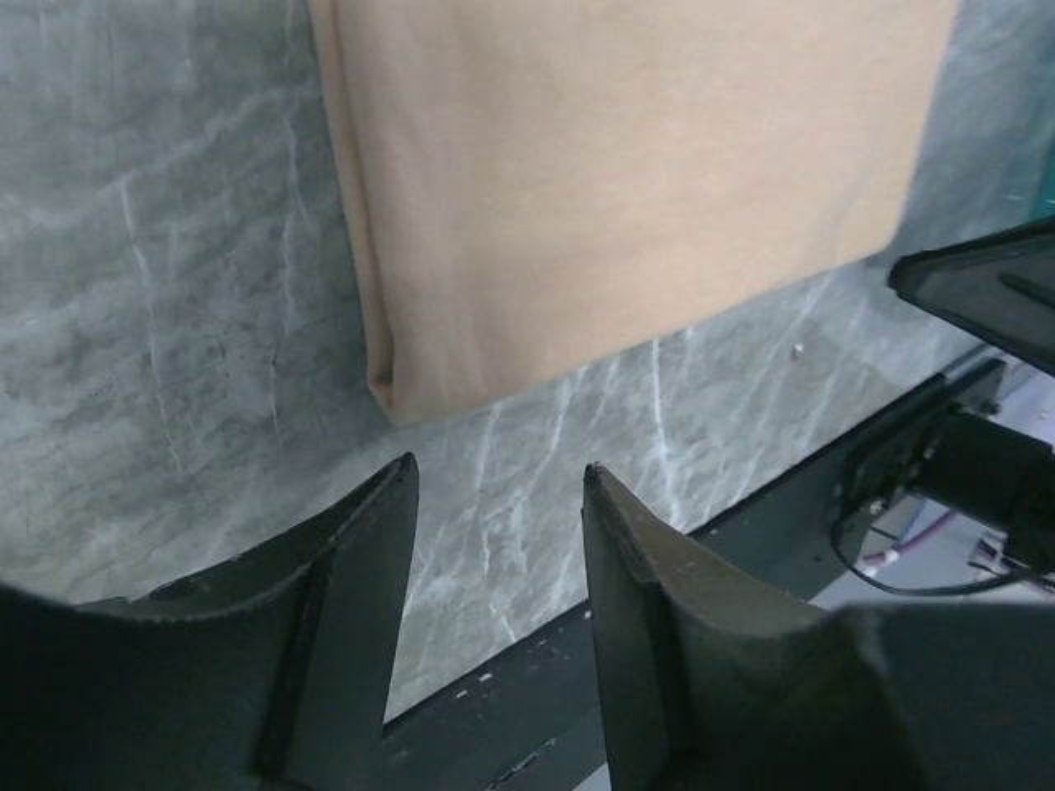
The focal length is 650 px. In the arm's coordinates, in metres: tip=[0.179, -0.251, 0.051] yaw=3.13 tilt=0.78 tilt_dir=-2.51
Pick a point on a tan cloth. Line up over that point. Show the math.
Tan cloth: pixel (577, 177)
Going straight down, the gripper lands at: (431, 425)
Offset right in the picture: about 0.045 m
Offset up in the picture: about 0.061 m
Picture right, in the arm's axes = (cos(yaw), sin(yaw)) = (cos(3.13), sin(3.13)) = (-1.000, 0.012)
Picture up, in the arm's axes = (-sin(yaw), cos(yaw)) = (-0.012, -1.000)
Move = offset right * picture right + offset up * picture up = 0.045 * (-1.000, 0.012) + 0.061 * (-0.012, -1.000) = (-0.046, -0.060) m
Goal = tip + move = (0.179, -0.251) + (-0.046, -0.060) = (0.133, -0.311) m
Length of the move = sqrt((-0.046)^2 + (-0.060)^2) = 0.076 m
Lined up before moving (within 0.02 m)? 0.076 >= 0.02, so no
